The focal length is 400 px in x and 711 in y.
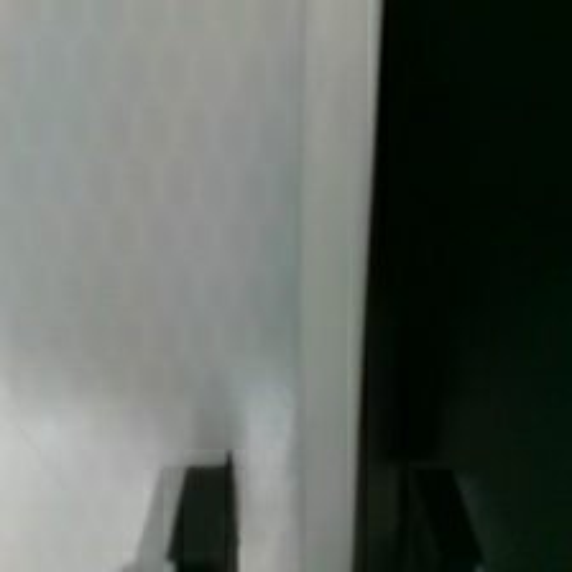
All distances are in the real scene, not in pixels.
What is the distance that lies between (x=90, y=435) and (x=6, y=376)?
0.81 inches

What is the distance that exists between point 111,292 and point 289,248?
1.43 inches

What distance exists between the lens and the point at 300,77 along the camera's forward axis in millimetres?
70

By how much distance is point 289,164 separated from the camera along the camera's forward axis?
2.95 inches

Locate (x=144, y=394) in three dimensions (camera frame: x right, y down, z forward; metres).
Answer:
(-0.029, 0.013, 0.080)

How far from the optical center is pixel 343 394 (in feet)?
0.257

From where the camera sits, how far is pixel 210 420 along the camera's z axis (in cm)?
8.0

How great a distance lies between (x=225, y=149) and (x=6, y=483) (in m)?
0.065

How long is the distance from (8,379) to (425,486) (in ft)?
0.278

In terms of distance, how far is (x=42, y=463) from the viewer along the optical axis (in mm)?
84

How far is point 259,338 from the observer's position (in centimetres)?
8.4

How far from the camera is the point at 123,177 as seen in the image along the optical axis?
77 millimetres

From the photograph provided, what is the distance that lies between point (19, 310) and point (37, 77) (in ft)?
0.088

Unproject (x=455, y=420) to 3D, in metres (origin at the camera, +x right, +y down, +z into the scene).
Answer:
(0.033, 0.015, 0.080)

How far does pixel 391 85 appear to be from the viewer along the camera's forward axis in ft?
0.222

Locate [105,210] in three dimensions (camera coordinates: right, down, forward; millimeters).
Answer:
(-35, -8, 78)

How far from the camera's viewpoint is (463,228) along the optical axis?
2.86 inches

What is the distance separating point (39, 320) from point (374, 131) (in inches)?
2.71
